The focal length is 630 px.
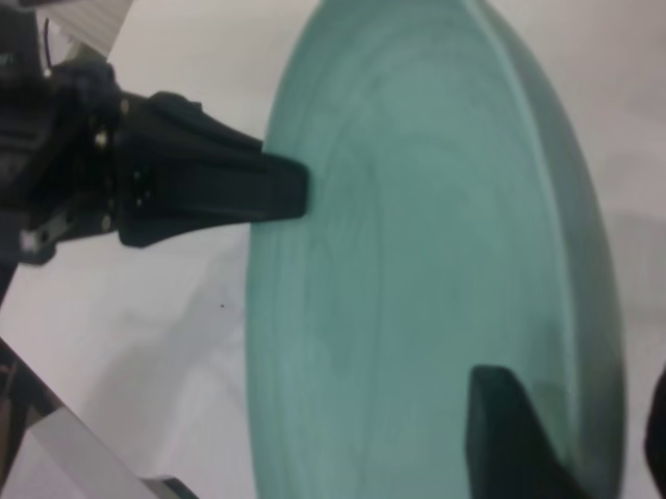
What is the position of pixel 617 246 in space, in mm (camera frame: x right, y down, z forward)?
(154, -4, 339)

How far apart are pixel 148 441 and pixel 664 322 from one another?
1.369 ft

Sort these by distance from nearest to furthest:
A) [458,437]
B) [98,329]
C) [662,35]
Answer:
[458,437]
[662,35]
[98,329]

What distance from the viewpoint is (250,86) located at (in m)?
0.616

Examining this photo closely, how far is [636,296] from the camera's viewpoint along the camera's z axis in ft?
1.066

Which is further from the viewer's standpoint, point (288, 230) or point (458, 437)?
point (288, 230)

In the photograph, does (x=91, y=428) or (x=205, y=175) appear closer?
(x=205, y=175)

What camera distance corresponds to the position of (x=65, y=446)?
2.043 ft

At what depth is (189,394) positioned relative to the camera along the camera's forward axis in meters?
0.532

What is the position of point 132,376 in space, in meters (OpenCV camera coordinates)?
(-0.181, 0.114, 0.594)

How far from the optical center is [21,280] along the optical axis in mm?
820

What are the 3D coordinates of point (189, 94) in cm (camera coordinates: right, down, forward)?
(-14.8, -17.4, 68.8)

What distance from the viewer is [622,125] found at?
358 mm

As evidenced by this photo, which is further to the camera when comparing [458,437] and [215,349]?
[215,349]

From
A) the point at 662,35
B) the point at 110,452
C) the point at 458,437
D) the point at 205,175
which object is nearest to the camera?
the point at 458,437

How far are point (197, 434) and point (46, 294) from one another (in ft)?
1.157

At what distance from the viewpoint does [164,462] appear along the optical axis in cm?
52.6

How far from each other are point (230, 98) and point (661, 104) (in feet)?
1.326

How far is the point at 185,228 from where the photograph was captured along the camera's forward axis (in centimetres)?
29.1

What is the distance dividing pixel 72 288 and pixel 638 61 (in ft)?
1.992

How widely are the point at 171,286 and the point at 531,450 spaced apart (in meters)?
0.536

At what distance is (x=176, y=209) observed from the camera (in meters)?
0.286
